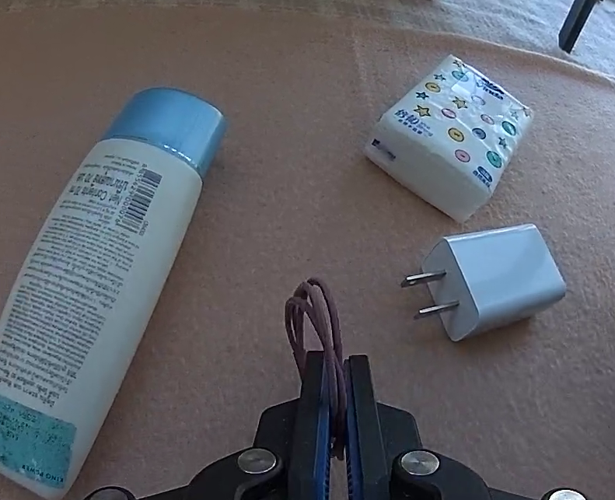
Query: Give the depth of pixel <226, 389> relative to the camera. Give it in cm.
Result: 14.8 centimetres
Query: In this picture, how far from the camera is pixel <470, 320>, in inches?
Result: 6.2 inches
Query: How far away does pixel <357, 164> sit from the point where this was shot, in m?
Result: 0.203 metres
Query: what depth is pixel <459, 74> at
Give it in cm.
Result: 20.8 centimetres
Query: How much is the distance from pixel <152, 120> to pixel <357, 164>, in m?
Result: 0.089 metres
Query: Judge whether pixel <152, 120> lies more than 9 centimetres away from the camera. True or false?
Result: true
